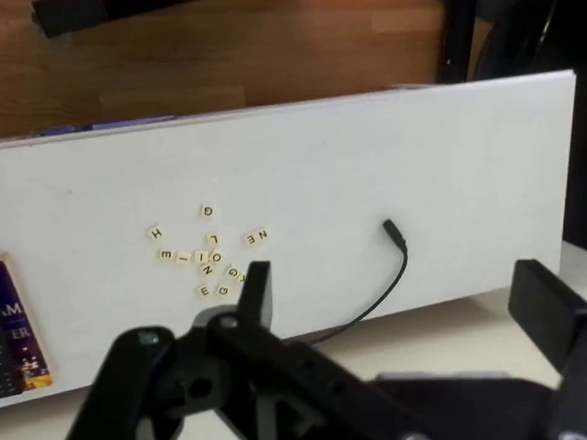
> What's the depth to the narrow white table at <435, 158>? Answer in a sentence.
The depth is 67.5 centimeters.
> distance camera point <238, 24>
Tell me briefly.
About 123.2 centimeters from the camera.
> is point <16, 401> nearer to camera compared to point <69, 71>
yep
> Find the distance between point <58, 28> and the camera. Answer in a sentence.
It's about 106.7 centimeters away.
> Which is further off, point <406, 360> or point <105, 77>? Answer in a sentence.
The more distant is point <105, 77>.
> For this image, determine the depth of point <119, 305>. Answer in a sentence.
It's 64.1 centimeters away.
